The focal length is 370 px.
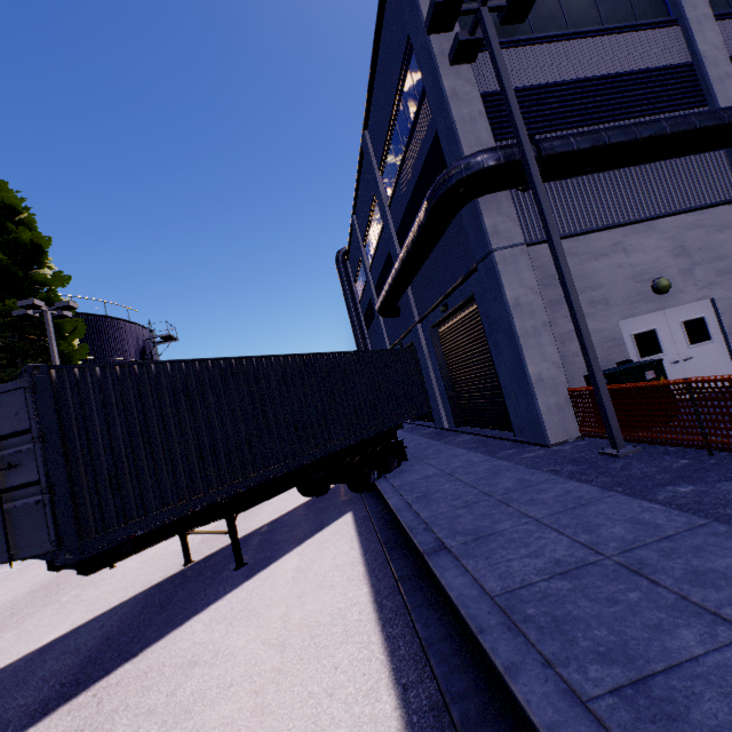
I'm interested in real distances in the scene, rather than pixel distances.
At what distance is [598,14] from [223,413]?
50.8 ft

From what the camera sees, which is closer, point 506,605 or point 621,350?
point 506,605

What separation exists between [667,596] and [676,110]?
45.4 ft

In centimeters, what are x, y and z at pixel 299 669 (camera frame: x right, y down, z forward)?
(-64, 293, 353)

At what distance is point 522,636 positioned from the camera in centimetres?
282

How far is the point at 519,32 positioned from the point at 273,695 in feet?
50.8

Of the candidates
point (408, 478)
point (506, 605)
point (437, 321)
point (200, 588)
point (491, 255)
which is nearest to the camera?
point (506, 605)

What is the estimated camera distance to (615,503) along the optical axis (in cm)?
470

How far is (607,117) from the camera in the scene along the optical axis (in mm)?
10406

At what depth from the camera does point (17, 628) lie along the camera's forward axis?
6.39 metres

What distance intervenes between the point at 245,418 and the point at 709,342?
40.0ft

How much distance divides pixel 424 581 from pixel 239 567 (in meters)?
3.41

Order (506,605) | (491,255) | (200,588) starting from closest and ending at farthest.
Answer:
(506,605)
(200,588)
(491,255)

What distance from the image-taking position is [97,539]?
182 inches

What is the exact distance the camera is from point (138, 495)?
16.8ft

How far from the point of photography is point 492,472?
748 centimetres

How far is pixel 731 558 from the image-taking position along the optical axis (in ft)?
10.3

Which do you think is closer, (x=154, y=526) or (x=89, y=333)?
(x=154, y=526)

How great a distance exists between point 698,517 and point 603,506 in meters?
0.97

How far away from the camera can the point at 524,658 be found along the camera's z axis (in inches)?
103

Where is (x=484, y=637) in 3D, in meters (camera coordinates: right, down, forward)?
(0.94, 2.16, 2.91)

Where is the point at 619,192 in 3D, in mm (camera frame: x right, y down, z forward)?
(7030, -4808, 10156)

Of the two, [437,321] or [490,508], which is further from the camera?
[437,321]
